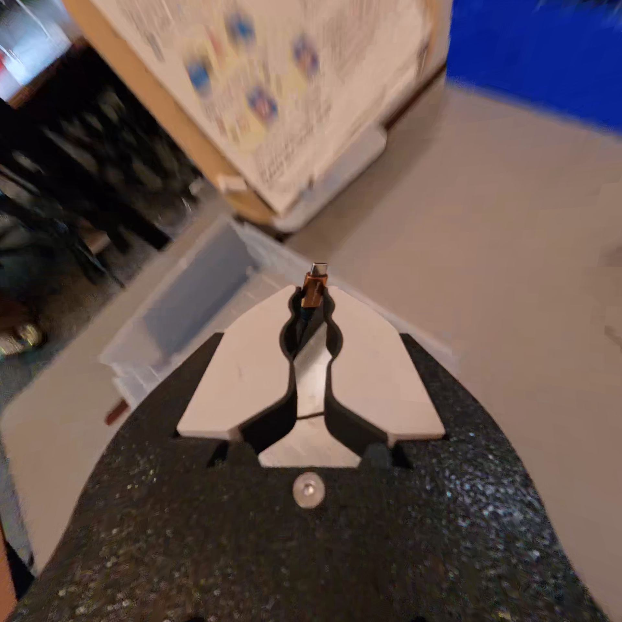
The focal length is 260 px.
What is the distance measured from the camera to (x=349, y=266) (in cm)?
35.9

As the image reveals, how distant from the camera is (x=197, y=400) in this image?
7.0 centimetres

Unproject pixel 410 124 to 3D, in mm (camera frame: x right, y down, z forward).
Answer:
(158, -297, 415)

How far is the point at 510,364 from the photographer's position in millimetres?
273

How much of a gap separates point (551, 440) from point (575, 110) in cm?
40.4

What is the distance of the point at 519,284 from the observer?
0.975 ft

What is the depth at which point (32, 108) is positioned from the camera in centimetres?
99.2

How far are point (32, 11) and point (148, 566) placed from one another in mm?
1812

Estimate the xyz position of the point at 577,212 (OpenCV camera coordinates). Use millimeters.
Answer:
(313, -116, 307)

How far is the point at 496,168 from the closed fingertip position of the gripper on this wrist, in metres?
0.37

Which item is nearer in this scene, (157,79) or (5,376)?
(157,79)

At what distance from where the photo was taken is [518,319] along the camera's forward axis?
0.937 feet

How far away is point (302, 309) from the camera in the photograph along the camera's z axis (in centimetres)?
14.3

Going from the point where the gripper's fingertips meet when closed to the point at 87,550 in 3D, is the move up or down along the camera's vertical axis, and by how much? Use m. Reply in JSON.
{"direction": "down", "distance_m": 0.051}

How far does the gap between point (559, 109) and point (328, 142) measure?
328 mm

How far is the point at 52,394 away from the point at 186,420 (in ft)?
1.71

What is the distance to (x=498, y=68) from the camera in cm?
35.7

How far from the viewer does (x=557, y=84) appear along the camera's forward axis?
0.33m

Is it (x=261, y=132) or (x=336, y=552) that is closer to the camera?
(x=336, y=552)

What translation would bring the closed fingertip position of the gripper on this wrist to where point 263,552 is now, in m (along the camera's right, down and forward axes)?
(-0.007, 0.049, -0.101)

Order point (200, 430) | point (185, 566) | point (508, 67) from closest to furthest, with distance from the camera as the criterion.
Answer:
point (185, 566), point (200, 430), point (508, 67)

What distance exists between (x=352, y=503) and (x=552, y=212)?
418 millimetres

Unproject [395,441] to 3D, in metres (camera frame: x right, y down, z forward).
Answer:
(0.020, 0.031, 0.062)

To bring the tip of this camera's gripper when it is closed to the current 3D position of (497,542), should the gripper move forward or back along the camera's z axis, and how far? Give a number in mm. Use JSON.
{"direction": "back", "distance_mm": 100}

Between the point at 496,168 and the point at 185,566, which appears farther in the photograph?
the point at 496,168

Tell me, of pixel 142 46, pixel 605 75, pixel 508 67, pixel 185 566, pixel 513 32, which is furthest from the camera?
pixel 508 67

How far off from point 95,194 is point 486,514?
2.327ft
